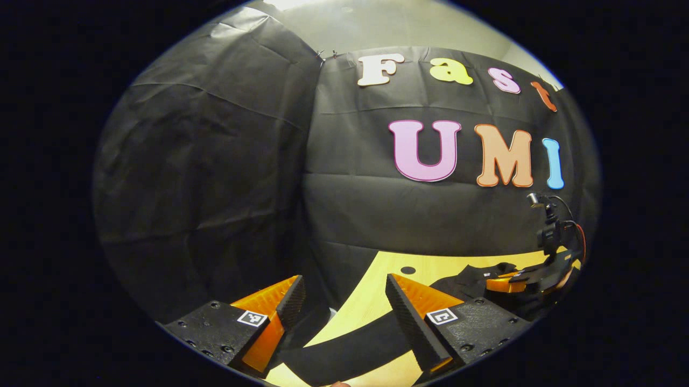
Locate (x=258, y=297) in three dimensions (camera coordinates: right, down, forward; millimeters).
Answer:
(-61, 82, 89)

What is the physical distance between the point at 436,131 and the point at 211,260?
0.915 m

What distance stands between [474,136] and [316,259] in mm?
1022

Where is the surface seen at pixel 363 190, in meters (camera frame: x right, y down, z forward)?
(0.081, -0.027, 0.733)

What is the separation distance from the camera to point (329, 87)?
31.30 inches

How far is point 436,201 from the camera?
2.021ft

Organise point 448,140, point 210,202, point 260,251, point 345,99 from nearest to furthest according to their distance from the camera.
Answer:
point 210,202
point 260,251
point 448,140
point 345,99

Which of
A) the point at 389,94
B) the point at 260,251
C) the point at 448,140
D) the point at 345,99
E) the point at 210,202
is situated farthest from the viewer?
the point at 345,99

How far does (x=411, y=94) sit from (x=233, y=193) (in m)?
0.831

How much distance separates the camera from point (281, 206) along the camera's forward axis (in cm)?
59.9

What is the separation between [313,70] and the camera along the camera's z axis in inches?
28.15

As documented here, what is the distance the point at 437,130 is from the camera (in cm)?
58.7

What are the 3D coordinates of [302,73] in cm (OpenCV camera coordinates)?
(-20.7, -69.3, 62.3)

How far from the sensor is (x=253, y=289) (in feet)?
1.384

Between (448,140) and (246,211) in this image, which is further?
(448,140)

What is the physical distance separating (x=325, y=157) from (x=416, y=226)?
549 millimetres

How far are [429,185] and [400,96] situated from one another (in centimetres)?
48.4

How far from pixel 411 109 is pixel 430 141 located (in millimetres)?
188

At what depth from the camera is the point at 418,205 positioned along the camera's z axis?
64.8cm

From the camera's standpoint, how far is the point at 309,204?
0.833 m

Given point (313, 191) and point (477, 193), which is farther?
point (313, 191)

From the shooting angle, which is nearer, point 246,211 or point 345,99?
point 246,211

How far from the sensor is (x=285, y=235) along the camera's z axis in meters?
0.659
